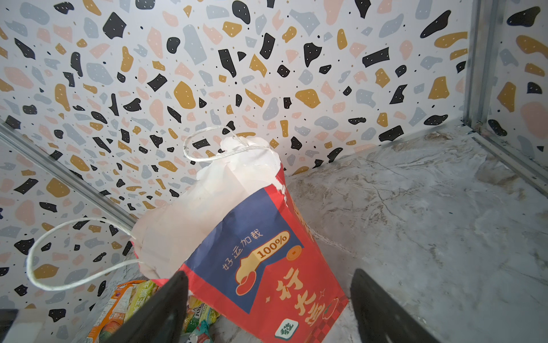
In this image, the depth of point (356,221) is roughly 39 cm.
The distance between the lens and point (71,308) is 62 cm.
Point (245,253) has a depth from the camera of 19 cm.
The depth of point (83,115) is 56 cm.
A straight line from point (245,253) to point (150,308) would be 13 cm long.
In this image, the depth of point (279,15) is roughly 39 cm.
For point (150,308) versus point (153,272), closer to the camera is point (150,308).
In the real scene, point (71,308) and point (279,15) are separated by 100 cm, point to point.
